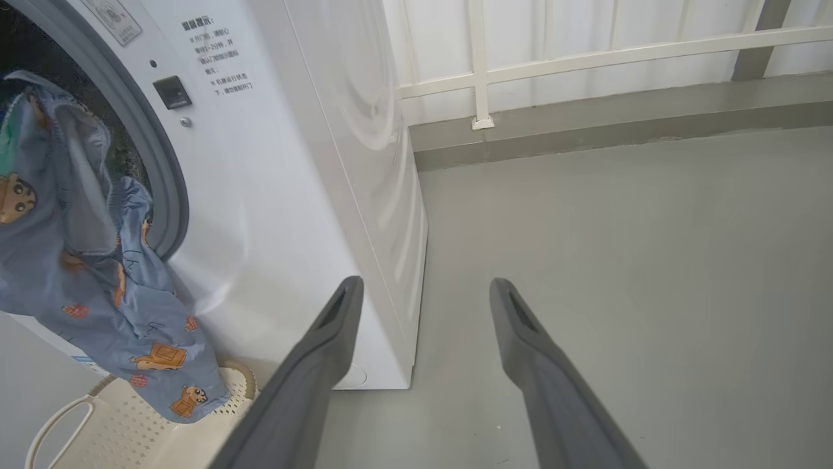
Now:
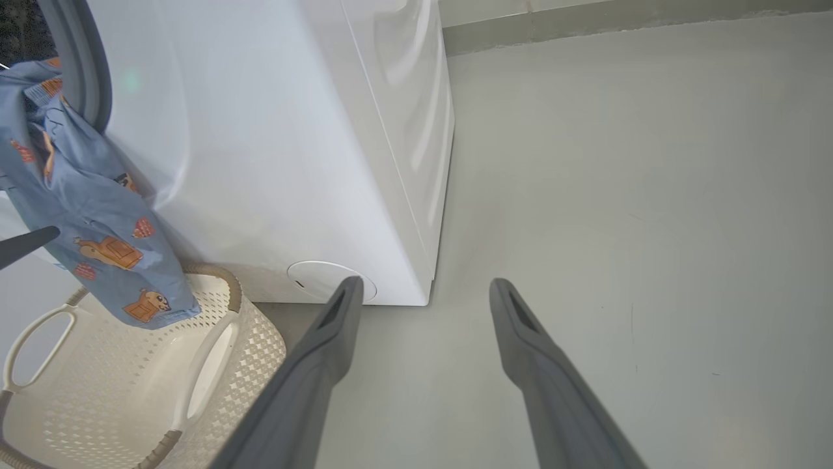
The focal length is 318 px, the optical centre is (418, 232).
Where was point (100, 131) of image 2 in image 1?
[164, 261]
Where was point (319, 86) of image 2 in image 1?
[339, 245]
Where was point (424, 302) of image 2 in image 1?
[406, 385]
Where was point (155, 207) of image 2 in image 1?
[195, 313]
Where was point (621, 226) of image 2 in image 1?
[561, 315]
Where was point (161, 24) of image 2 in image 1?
[243, 208]
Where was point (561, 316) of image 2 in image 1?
[517, 394]
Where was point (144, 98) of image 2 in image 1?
[211, 240]
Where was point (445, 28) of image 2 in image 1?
[416, 153]
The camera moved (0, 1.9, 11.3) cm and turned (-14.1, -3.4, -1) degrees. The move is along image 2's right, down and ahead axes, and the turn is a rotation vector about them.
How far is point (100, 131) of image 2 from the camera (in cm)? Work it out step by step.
Same point in image 1: (164, 261)
Lens distortion: too large to triangulate
Estimated depth ≈ 24.6 cm
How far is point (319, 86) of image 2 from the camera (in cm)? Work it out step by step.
Same point in image 1: (339, 245)
Lens distortion: small
Without the rotation = (339, 245) rotated by (14.1, 3.4, 1) degrees = (358, 165)
Shift in y = 165 − 86 = 79 px
Pixels from centre = 165 − 232 = -67 px
Depth = (focal length × move down − pixels from centre × move ahead) / shift = (318 × 1.9 − (-67) × 11.3) / 79 = (604.2 − (-757.1)) / 79 = 1361.3 / 79 = 17.2 cm
